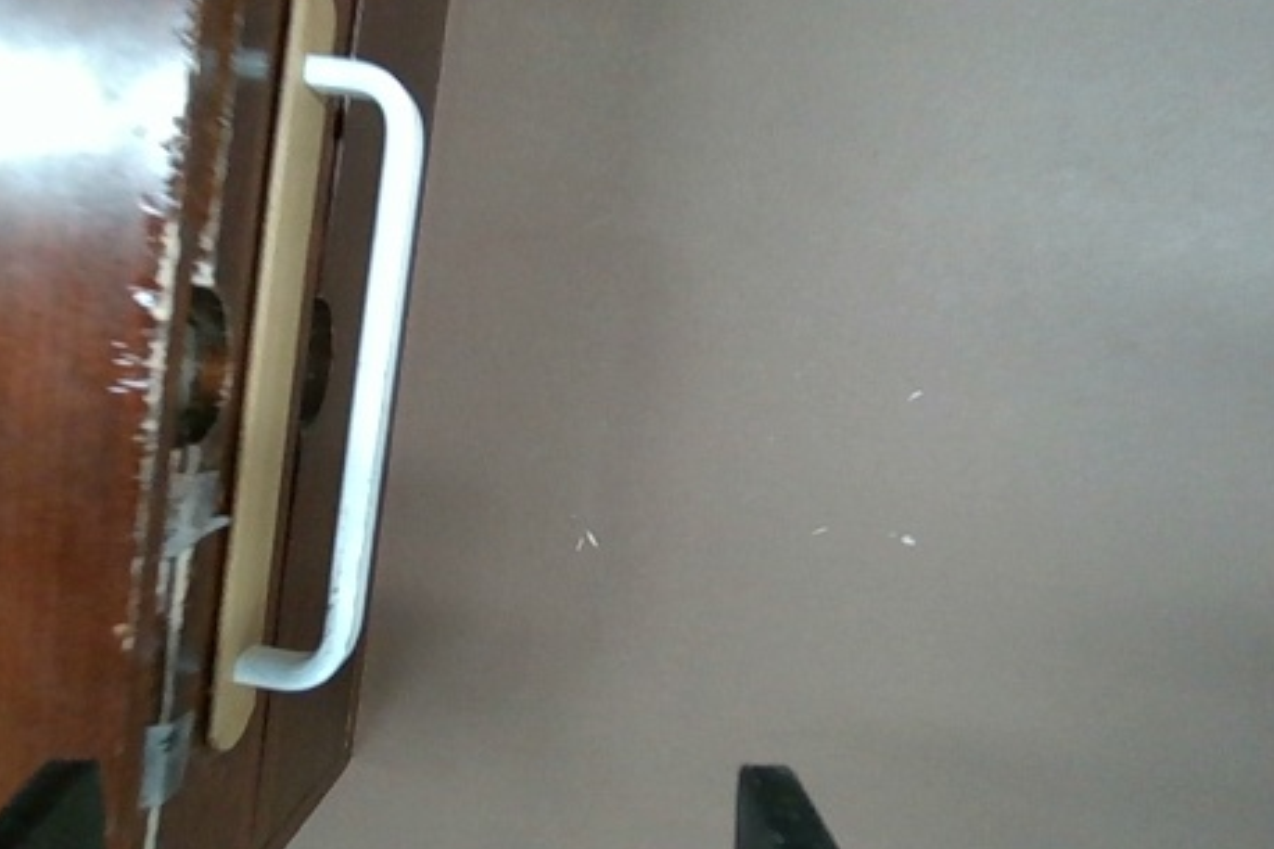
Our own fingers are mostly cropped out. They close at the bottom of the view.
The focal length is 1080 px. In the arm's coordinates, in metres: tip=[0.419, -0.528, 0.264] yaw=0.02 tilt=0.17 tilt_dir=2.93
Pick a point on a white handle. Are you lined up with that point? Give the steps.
White handle: at (276, 669)
Spot straight below the gripper: (578, 536)
Offset right in the image ≈ -0.066 m
Offset up in the image ≈ -0.010 m
Image right, in the arm's axes = (cos(yaw), sin(yaw)) = (cos(0.02), sin(0.02)) = (1.000, 0.020)
Image up, in the arm's axes = (-sin(yaw), cos(yaw)) = (-0.020, 1.000)
Move = offset right × image right + offset up × image up = -0.066 × (1.000, 0.020) + (-0.010) × (-0.020, 1.000) = (-0.066, -0.011) m
Goal = tip + move = (0.419, -0.528) + (-0.066, -0.011) = (0.353, -0.539) m
Length of the move = √((-0.066)² + (-0.011)²) = 0.067 m
Lined up (within 0.02 m)? 0.067 ≥ 0.02, so no
